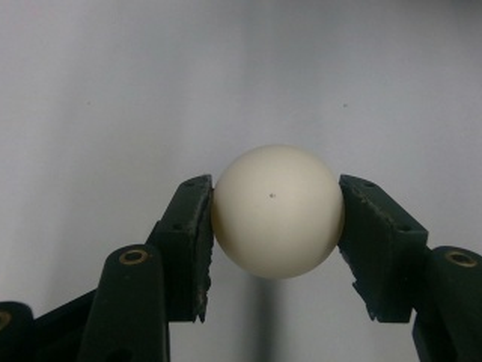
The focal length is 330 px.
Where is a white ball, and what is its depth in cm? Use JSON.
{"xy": [279, 205], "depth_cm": 7.2}
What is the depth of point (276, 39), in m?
0.184
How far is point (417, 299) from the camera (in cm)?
6.3
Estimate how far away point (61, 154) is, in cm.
16.1
